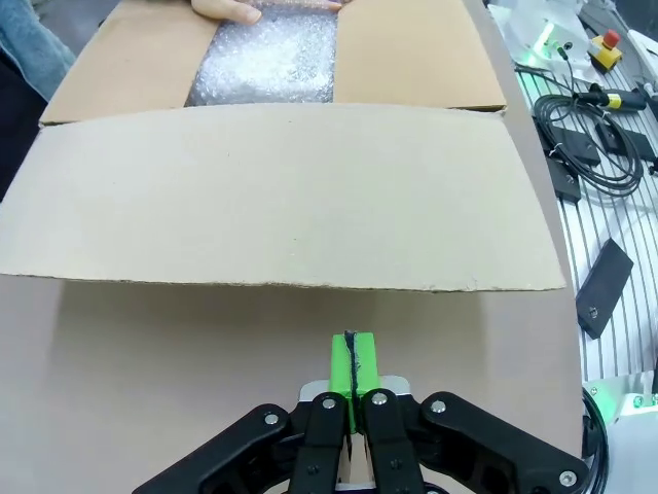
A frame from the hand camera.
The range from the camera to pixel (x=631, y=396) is 339 mm.
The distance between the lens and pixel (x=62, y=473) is 209 mm.
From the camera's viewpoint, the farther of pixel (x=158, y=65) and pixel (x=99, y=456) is pixel (x=158, y=65).
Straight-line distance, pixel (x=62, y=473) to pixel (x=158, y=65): 349 mm.
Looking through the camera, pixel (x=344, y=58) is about 241 mm away.
